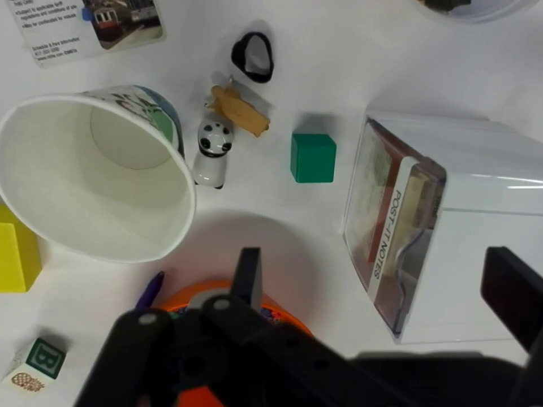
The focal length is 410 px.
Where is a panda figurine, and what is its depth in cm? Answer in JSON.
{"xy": [216, 129], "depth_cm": 30.0}
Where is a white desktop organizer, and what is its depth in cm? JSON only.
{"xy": [500, 191], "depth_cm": 21.4}
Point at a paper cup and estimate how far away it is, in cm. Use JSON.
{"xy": [93, 180], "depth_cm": 26.6}
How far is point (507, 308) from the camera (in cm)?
14.2
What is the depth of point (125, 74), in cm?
28.7
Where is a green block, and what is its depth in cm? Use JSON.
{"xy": [312, 146], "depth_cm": 30.7}
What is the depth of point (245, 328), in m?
0.10
